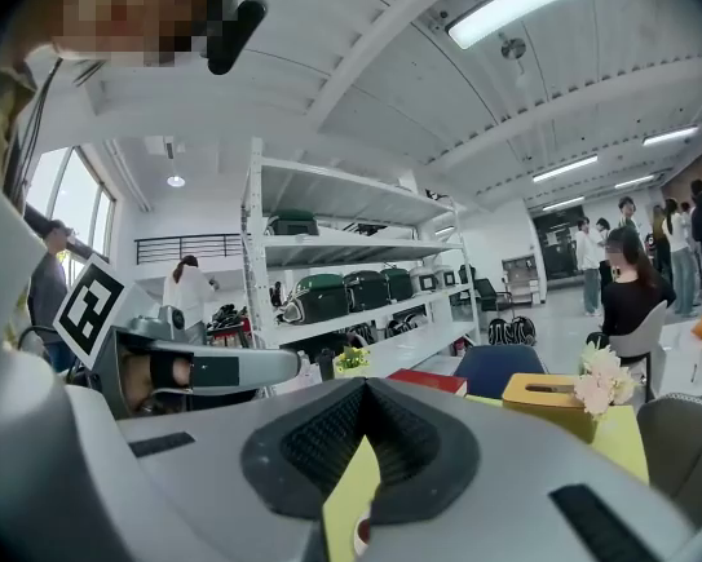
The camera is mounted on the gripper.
[request] What's nearer the camera in this picture, the point at 290,124 or the point at 482,180? Answer in a sentence.
[reply] Between the point at 290,124 and the point at 482,180, the lens is nearest to the point at 290,124.
[request] Does the point at 382,368 appear closer to the camera than the point at 497,209 in this picture?
[reply] Yep
[request] please estimate depth for the point at 202,243
No need to be exact. Answer in a sentence.
[reply] Along the camera's viewing axis, the point at 202,243 is 5.8 m out.
[request] How far off is the point at 290,124 from the point at 482,180? No need to be exact. Answer in a sentence.
[reply] The point at 290,124 lies at a distance from the point at 482,180 of about 3.6 m.
[request] The point at 484,253: less than 2 m from camera?
[reply] Nope
[request] Determine whether the point at 424,177 is located at a distance greater than 4 m from the camera.
[reply] Nope
[request] how far is the point at 484,253 from the point at 382,368 in real life
No need to be exact. Answer in a sentence.
[reply] Measured in 3D, the distance from the point at 382,368 to the point at 484,253 is 4.9 m.
